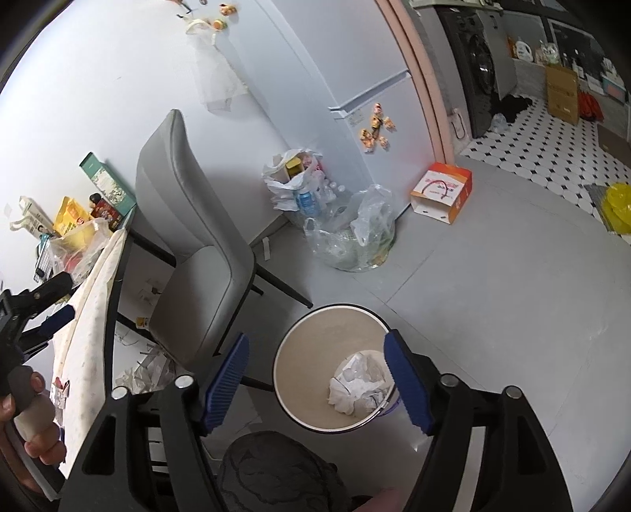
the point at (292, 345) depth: 0.478 metres
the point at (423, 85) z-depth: 0.700 metres
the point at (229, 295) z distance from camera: 0.625 metres
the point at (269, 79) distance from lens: 0.701 metres
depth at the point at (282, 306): 1.084 metres
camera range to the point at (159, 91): 0.672 metres
